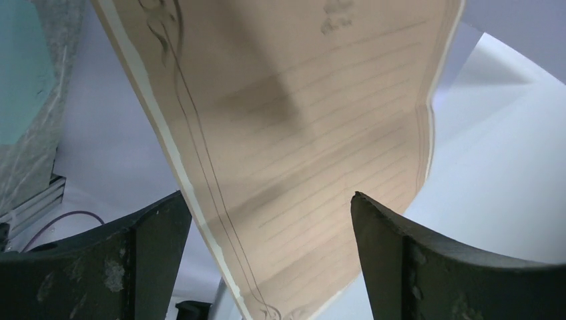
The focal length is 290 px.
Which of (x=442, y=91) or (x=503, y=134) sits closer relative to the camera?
(x=442, y=91)

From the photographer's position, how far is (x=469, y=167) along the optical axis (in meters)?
0.957

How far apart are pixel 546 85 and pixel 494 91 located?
17.2 centimetres

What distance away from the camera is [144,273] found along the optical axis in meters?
0.098

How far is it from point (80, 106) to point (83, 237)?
70.5 centimetres

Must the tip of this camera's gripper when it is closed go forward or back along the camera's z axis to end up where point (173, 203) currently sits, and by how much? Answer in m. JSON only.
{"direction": "back", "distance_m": 0.023}

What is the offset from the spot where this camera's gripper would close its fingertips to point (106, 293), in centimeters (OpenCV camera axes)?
(-4.2, 1.8, -7.2)

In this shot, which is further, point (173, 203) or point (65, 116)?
point (65, 116)

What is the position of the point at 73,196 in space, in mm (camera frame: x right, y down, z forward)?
(-521, 86, 713)

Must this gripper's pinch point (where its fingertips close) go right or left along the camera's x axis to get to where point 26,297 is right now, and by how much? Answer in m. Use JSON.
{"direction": "left", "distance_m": 0.043}

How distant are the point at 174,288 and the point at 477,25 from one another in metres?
1.106

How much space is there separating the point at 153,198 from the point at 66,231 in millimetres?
240

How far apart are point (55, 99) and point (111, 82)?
12.5cm

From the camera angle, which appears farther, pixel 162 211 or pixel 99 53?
pixel 99 53

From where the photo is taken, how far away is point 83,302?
2.71 inches

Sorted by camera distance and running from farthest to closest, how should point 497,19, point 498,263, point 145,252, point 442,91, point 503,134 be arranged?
1. point 503,134
2. point 442,91
3. point 497,19
4. point 145,252
5. point 498,263

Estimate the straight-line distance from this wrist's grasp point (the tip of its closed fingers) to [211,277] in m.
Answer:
0.774

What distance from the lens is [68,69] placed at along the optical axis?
56.2 centimetres

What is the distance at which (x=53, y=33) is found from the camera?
0.483m

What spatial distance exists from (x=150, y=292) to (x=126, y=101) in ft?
2.197

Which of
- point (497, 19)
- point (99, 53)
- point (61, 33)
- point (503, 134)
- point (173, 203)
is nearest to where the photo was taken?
point (173, 203)

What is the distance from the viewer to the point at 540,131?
0.942 m

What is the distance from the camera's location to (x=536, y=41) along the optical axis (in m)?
0.732

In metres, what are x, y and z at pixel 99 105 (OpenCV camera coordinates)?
(-0.420, -0.131, 0.657)

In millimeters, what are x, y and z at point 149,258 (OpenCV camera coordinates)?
(-47, 34, 102)

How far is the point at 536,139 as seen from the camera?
3.124 ft

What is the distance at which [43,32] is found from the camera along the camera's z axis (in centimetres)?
45.7
